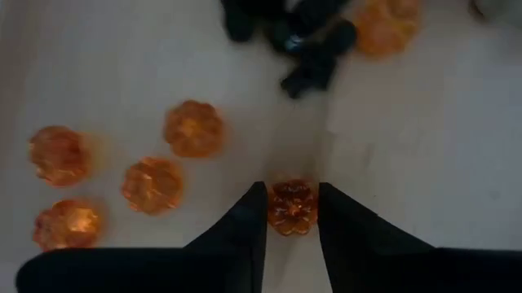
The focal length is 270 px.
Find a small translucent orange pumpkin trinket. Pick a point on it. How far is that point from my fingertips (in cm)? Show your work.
Where the fingertips would meet: at (286, 193), depth ≈ 10.9 cm
Small translucent orange pumpkin trinket: at (192, 131), depth ≈ 10.7 cm
Ahead = object depth - fingertip depth = 10.7 - 10.9 = -0.2 cm
Right of the fingertips ≈ -3.8 cm
Down from the fingertips ≈ -2.5 cm
Total distance = √(ahead² + right² + down²) = √((-0.2)² + (-3.8)² + (-2.5)²) = 4.6 cm
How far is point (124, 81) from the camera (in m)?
0.111
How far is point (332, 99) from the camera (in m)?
0.113
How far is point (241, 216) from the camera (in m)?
0.074
